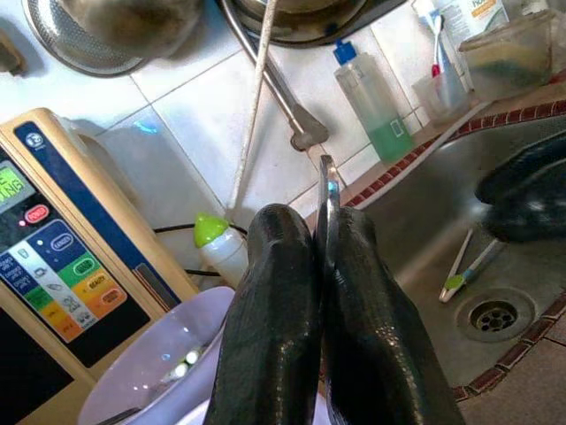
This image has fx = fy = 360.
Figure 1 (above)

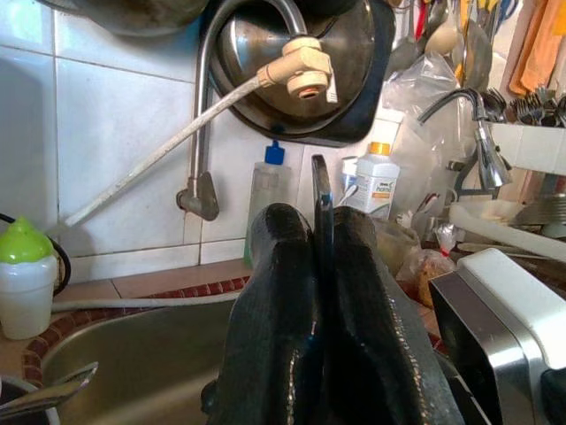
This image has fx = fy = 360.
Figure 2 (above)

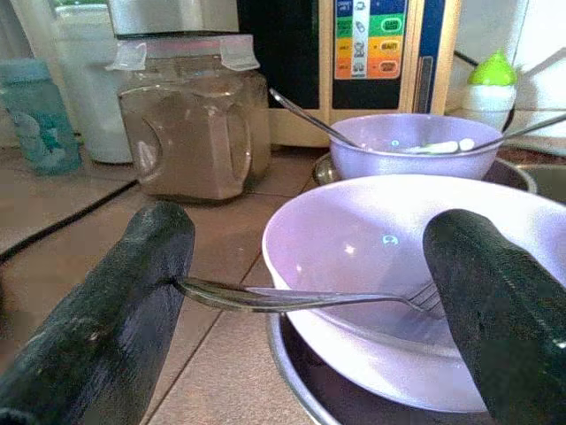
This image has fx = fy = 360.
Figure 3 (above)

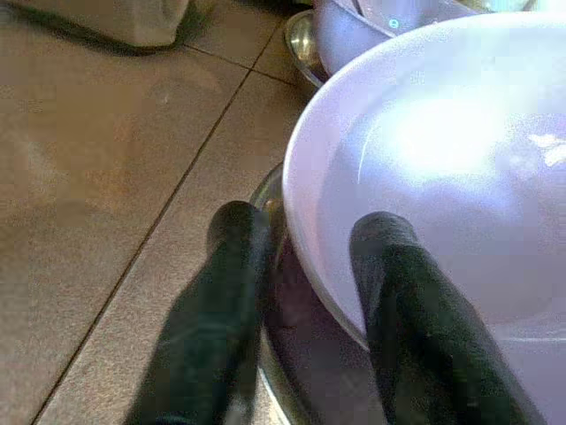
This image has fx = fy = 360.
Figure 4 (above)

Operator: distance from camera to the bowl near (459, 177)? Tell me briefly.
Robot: Somewhere near 16.0 centimetres.
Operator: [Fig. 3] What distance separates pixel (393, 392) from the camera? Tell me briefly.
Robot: Maybe 11.9 centimetres.
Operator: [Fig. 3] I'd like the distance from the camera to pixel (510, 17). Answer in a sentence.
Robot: Its depth is about 45.2 centimetres.
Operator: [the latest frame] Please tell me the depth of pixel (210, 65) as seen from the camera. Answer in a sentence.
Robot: I'd say 23.7 centimetres.
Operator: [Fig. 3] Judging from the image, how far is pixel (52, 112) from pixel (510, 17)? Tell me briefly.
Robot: Best guess: 57.7 centimetres.
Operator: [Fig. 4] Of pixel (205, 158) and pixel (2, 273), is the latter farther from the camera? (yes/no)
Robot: No.
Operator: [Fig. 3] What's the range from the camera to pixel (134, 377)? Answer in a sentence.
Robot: It's roughly 6.6 centimetres from the lens.
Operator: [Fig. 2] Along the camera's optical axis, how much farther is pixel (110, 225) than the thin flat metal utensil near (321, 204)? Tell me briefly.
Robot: Estimated 38.8 centimetres.
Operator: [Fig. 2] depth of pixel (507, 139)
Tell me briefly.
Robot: Somewhere near 81.9 centimetres.
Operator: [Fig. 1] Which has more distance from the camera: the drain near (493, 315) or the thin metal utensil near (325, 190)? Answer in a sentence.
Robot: The drain lies farther out.
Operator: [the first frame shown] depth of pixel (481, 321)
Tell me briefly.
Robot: Close to 42.7 centimetres.
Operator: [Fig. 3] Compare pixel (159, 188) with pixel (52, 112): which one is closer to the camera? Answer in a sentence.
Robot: It's pixel (159, 188).
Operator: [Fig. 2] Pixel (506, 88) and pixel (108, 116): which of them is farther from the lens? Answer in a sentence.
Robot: That's pixel (506, 88).
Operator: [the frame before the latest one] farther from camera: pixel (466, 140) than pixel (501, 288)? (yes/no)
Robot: Yes.
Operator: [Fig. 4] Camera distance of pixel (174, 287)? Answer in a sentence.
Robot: That's 13.6 centimetres.
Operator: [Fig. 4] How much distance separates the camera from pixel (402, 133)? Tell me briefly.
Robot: Looks like 15.6 centimetres.
